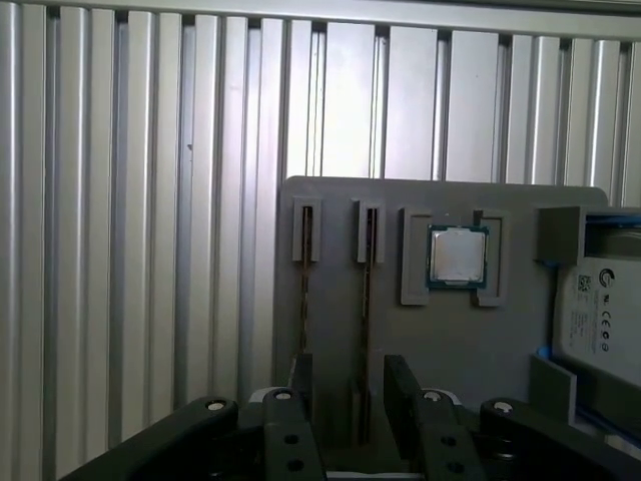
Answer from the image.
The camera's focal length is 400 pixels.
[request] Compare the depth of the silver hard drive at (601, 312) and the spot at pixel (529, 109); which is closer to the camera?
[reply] The silver hard drive at (601, 312)
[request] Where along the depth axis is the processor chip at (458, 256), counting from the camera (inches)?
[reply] Approx. 9.1 in
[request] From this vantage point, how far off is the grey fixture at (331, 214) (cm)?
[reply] Approx. 23.9 cm
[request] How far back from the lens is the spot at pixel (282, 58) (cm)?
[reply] Approx. 24.2 cm
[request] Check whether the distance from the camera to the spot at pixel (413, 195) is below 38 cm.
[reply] Yes
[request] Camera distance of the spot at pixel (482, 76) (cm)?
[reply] Approx. 24.7 cm
